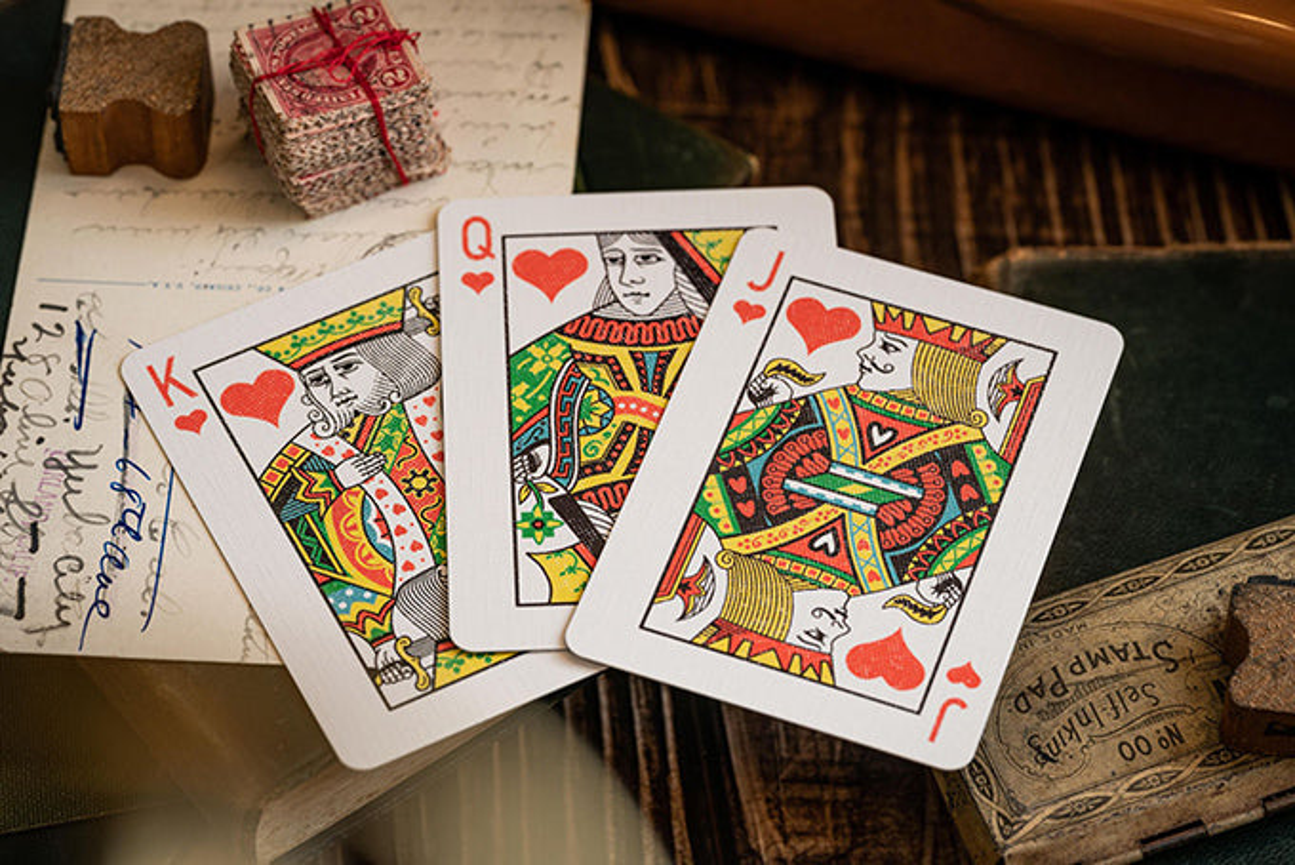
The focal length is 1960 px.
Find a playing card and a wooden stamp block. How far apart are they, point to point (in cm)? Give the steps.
Playing card: pixel (850, 500), depth ≈ 31.8 cm
Wooden stamp block: pixel (136, 98), depth ≈ 32.9 cm
Difference in the image plane ≈ 13.6 cm
Depth difference = 32.9 - 31.8 = 1.1 cm
Total distance = √(difference in the image plane² + depth difference²) = √(13.6² + 1.1²) = 13.6 cm
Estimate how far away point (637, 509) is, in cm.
31.7
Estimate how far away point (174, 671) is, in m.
0.316
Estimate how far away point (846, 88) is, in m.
0.416
